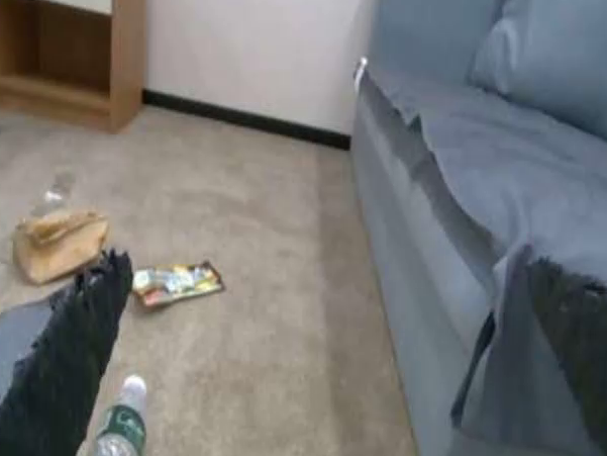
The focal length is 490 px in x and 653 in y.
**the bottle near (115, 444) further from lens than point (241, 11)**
No.

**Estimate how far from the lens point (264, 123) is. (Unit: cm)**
196.2 centimeters.

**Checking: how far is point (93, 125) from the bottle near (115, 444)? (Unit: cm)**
123.9 centimeters.

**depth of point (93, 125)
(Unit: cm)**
158.9 centimeters.

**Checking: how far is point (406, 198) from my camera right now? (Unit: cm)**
86.7 centimeters.

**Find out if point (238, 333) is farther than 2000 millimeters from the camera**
No.

